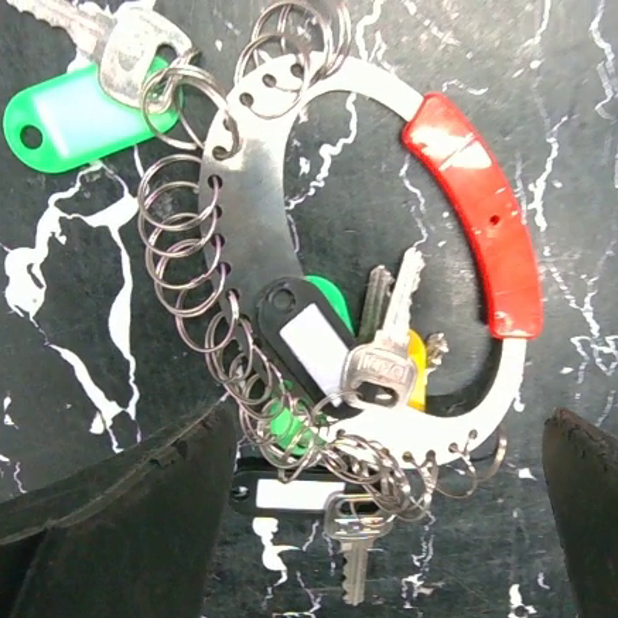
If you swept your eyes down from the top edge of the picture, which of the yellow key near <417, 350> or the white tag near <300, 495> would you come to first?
The yellow key
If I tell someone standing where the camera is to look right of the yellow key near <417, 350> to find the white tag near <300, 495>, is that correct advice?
No
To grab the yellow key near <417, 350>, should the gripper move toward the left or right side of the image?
Right
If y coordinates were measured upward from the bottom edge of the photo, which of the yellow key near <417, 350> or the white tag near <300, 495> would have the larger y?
The yellow key
